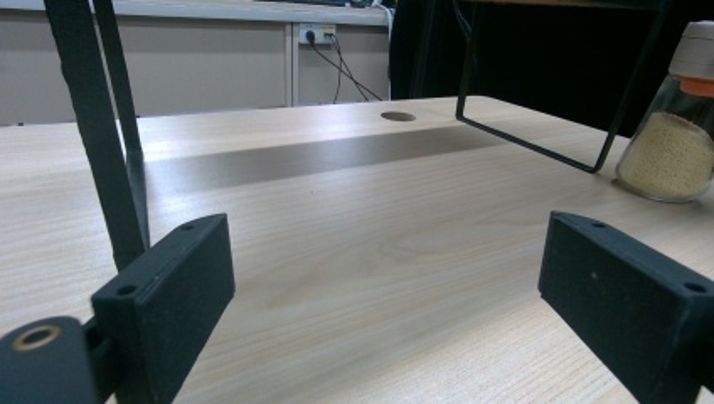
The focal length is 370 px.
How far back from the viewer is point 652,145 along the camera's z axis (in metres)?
0.322

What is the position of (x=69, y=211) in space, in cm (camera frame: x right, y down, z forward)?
(-20.5, 0.6, 25.9)

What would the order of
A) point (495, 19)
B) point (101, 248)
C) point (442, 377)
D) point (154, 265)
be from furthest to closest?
1. point (495, 19)
2. point (101, 248)
3. point (442, 377)
4. point (154, 265)

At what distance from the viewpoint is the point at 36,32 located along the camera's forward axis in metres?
1.076

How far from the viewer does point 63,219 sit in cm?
24.9

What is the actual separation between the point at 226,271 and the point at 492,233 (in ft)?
0.713

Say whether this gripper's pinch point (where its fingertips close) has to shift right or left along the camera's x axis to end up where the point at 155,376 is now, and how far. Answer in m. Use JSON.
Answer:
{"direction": "left", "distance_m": 0.044}

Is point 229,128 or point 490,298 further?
point 229,128

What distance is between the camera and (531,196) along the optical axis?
0.325 meters

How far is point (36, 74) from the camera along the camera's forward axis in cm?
112.2

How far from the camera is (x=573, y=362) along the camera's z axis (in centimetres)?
16.7

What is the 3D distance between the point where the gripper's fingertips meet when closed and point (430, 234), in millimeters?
151

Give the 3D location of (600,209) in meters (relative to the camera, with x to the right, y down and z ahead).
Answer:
(0.208, 0.006, 0.310)

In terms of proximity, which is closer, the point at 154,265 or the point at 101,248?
the point at 154,265

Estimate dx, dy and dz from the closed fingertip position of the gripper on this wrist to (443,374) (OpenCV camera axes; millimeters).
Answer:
(28, 67, 45)

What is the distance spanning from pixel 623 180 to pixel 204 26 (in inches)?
53.89

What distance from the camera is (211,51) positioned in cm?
133.0

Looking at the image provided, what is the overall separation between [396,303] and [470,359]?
4.6cm

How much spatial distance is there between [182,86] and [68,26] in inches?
54.18

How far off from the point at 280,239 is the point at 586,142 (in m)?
0.442

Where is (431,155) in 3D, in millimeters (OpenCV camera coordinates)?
(82, -51, 398)

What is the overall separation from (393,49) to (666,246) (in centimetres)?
158.3

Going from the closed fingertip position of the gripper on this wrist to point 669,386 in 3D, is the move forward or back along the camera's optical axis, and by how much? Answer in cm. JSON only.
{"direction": "back", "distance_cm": 4.7}

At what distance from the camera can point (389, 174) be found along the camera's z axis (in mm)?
348

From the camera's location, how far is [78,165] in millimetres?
323

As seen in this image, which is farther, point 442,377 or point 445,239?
point 445,239

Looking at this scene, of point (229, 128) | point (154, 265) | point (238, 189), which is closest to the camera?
point (154, 265)
